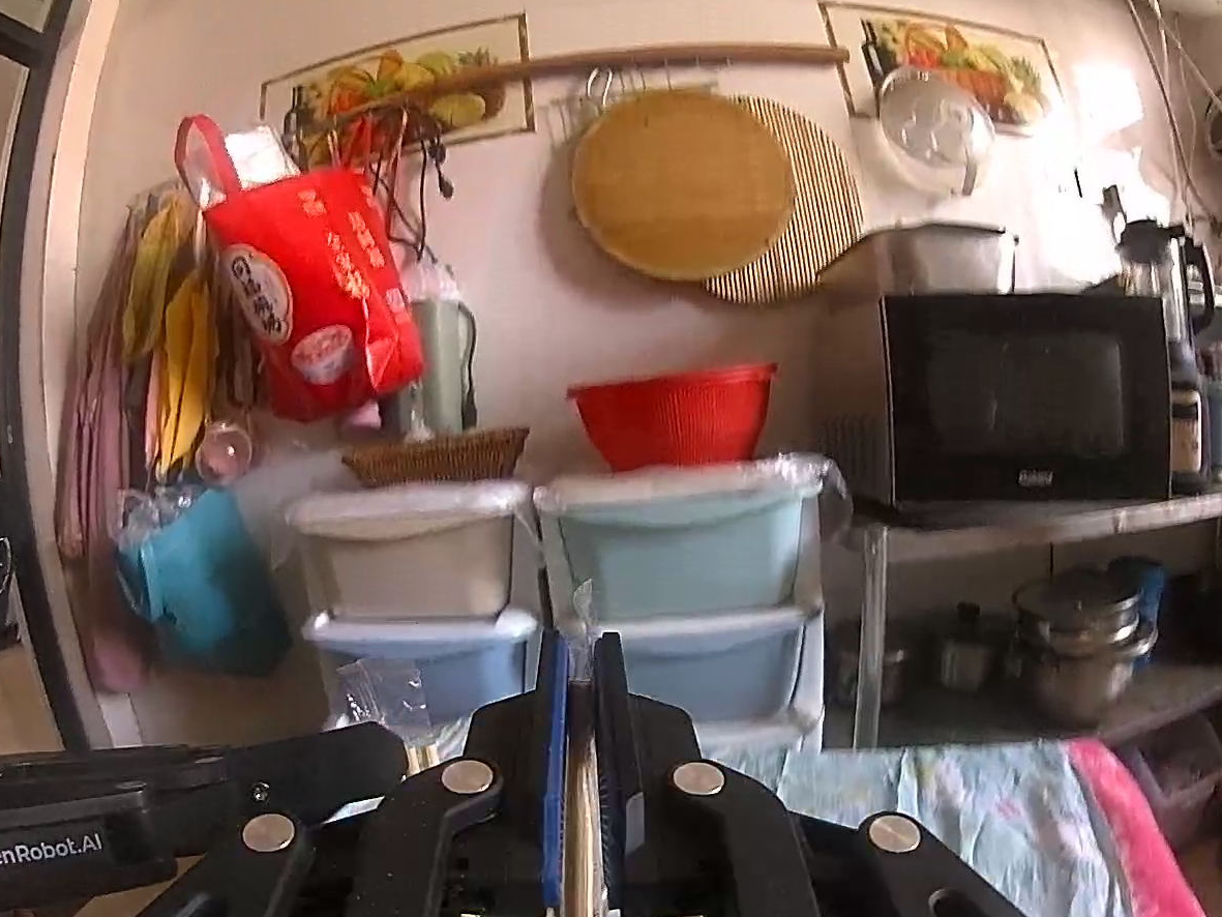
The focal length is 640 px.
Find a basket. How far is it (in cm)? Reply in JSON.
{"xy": [472, 456], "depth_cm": 83.0}
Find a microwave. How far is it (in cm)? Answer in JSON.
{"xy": [944, 395], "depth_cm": 65.0}
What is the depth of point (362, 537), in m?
0.79
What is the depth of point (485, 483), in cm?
78.7
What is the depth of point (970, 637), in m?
0.91
